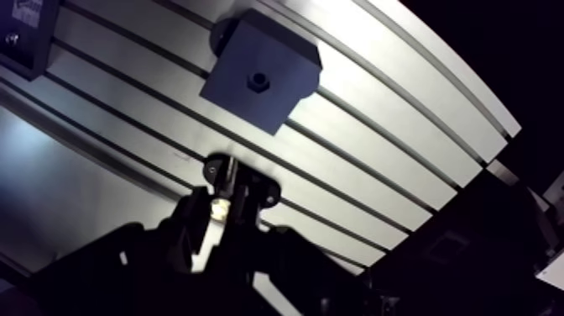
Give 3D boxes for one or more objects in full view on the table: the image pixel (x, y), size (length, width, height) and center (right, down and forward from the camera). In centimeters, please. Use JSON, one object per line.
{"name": "blue-gray block", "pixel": [264, 69], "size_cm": [8.9, 7.7, 7.1], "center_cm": [-0.9, -8.0, 28.1]}

